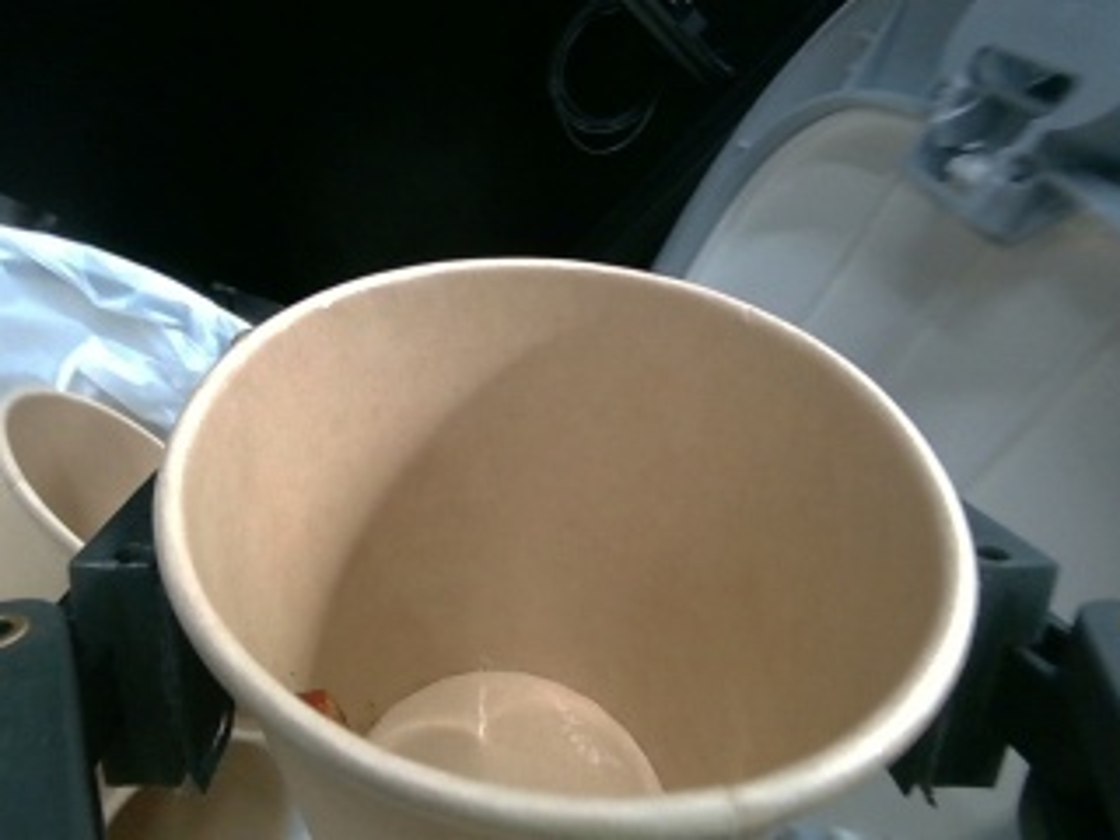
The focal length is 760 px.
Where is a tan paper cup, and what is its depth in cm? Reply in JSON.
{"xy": [558, 516], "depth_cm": 13.3}
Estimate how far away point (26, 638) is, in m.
0.064
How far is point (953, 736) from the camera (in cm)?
7.5
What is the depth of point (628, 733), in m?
0.140
